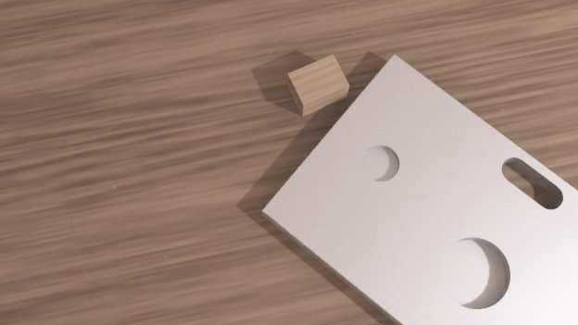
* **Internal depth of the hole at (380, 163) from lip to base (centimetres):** 0.5 centimeters
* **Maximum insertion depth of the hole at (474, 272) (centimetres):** 1.0 centimeters
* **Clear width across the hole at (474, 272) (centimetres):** 4.1 centimeters
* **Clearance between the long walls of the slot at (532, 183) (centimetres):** 1.6 centimeters
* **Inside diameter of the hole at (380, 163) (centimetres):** 2.2 centimeters
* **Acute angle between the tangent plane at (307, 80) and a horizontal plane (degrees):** 0 degrees
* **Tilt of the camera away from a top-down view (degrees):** 15 degrees
